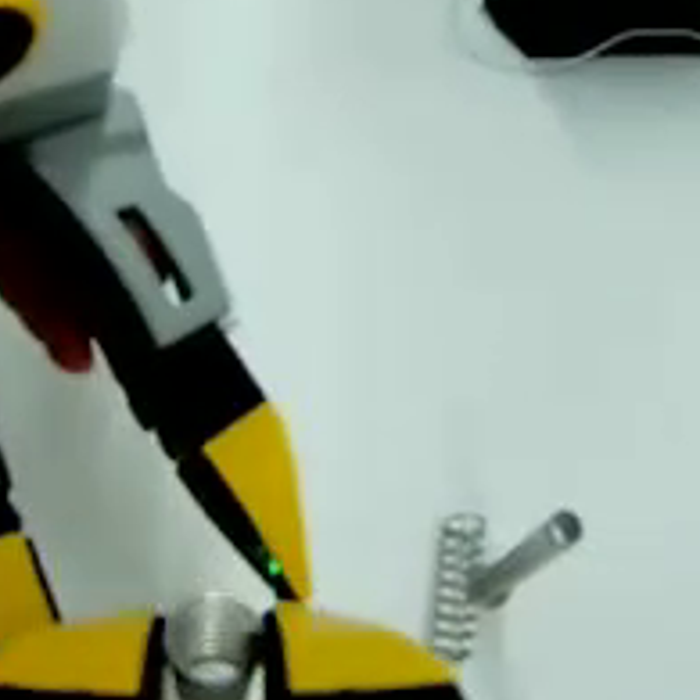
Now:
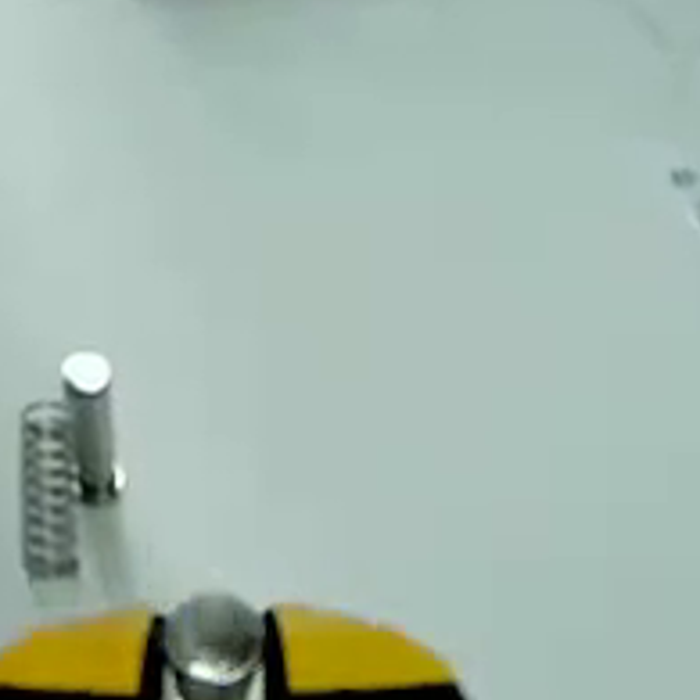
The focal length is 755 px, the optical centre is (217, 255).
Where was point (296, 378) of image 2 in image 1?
[644, 534]
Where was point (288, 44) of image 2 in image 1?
[662, 198]
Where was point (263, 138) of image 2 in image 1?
[642, 295]
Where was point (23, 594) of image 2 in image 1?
hidden
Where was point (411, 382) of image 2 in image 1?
out of view
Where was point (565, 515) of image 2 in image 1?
out of view
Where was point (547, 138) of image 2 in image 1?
out of view
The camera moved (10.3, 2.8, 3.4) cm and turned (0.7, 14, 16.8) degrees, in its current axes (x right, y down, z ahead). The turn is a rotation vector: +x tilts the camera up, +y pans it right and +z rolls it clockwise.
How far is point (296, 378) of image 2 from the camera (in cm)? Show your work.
Match in image 1: (644, 534)
Lens distortion: too large to triangulate
Depth: about 25.1 cm
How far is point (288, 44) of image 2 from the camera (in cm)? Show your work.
Match in image 1: (662, 198)
Lens distortion: too large to triangulate
Depth: about 40.7 cm
